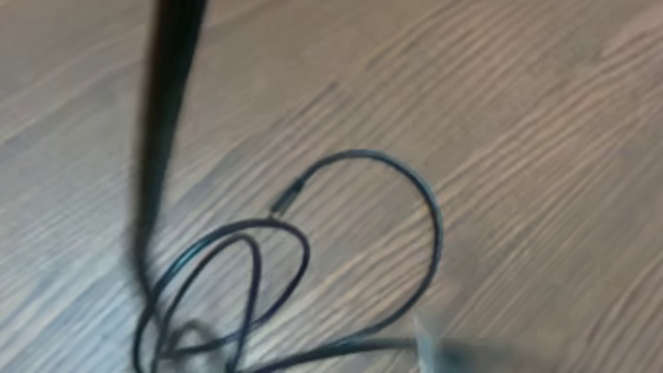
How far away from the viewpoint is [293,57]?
53.1cm

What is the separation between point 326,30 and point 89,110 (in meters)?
0.208

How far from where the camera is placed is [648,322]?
0.531 m

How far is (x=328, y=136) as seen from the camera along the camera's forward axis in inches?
20.10

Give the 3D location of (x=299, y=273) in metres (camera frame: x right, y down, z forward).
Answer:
(-0.024, 0.063, 0.457)

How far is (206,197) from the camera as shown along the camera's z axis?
460mm

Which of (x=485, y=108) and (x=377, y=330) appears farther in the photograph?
(x=485, y=108)

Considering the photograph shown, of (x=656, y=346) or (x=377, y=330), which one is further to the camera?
(x=656, y=346)

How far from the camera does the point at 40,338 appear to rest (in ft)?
1.267

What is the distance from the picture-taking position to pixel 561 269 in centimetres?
52.6

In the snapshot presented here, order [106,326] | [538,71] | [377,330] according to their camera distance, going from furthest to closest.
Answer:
[538,71], [377,330], [106,326]

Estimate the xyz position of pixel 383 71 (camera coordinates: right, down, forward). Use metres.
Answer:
(0.043, -0.095, 0.552)

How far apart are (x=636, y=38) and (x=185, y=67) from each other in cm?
44.6

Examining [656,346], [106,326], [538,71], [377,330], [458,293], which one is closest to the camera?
[106,326]

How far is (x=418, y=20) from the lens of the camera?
1.924ft

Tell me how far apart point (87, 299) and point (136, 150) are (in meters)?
0.115

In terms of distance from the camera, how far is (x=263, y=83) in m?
0.513

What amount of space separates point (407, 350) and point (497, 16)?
33.1 centimetres

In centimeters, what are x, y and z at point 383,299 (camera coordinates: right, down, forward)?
(3.8, 8.3, 46.8)

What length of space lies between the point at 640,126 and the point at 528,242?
0.183 meters

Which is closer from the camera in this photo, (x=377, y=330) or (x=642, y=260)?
(x=377, y=330)

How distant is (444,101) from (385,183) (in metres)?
0.101

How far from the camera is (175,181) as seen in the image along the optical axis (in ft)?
1.499
